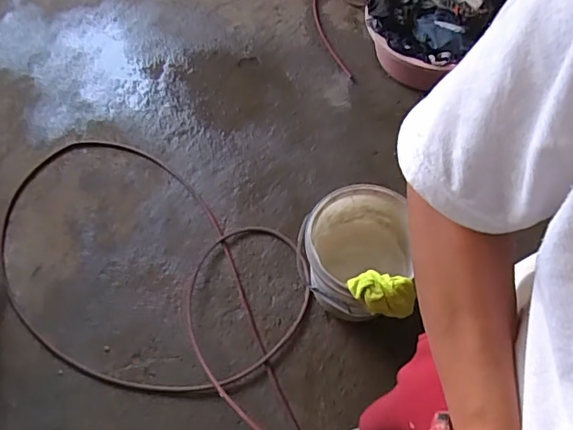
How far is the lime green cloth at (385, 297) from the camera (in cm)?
118.2
